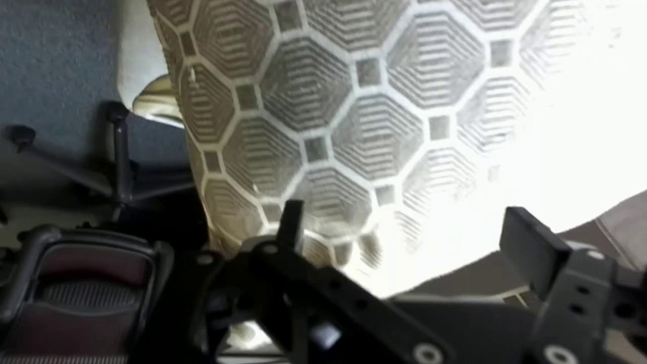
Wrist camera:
A string stretched from point (95, 139) to point (262, 253) would measure 126.0 cm.
The camera's distance to point (6, 124) is greater than its distance to point (556, 274) by 92.4 cm.
The distance from the camera to point (95, 139) is 115.0 cm.
The z-distance from the camera to point (262, 253) is 11.2 cm.
By my estimate, point (487, 311) is 9.3 cm from the camera.
The direct distance between point (142, 161) and point (50, 85) works out to 37.0 cm.
